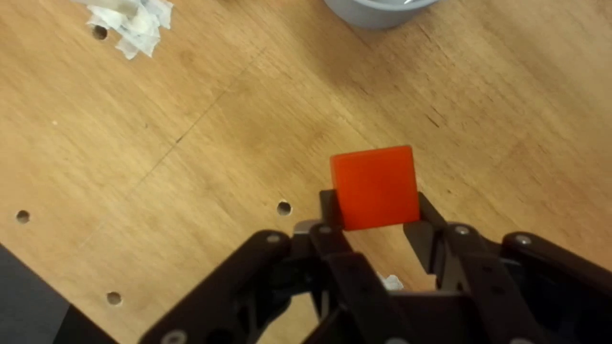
How much jaw opening does the orange-red cube-shaped block require (centimetres)? Roughly is fine.
3 cm

